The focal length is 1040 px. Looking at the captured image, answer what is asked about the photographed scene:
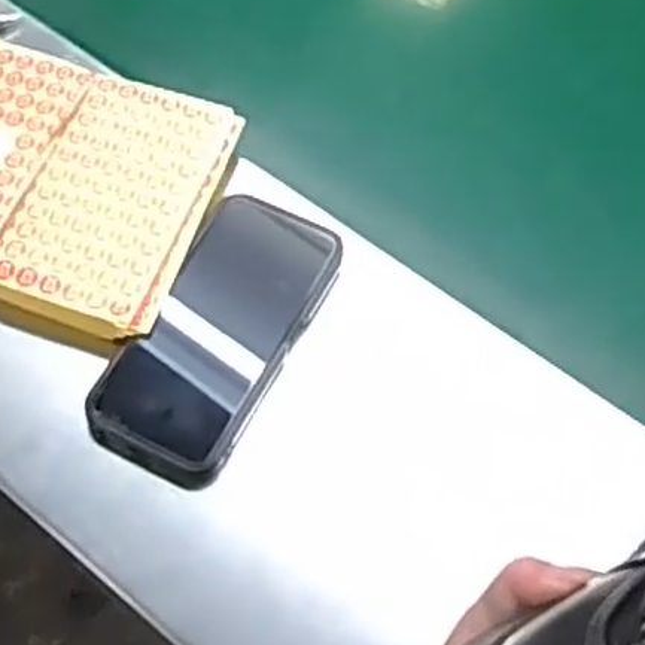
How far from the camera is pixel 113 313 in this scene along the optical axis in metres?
0.555

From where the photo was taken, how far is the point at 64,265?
0.569 m

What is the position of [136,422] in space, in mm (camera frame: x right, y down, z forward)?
(-98, 52, 537)

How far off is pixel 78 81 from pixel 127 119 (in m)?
0.043

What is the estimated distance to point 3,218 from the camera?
581mm

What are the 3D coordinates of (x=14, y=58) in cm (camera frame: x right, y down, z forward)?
(-19.1, -16.3, 63.7)

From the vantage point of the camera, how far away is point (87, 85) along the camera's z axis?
628mm

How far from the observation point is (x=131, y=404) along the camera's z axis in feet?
1.770

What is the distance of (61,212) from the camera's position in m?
0.585

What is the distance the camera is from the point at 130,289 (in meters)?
0.563

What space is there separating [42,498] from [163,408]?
0.254 feet

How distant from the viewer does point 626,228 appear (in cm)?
63.9

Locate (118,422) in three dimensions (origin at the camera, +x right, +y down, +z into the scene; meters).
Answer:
(-0.108, 0.053, 0.538)

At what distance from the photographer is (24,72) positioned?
63.1 centimetres

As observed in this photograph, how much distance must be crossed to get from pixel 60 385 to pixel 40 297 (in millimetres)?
49

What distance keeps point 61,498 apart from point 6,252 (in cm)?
14.4
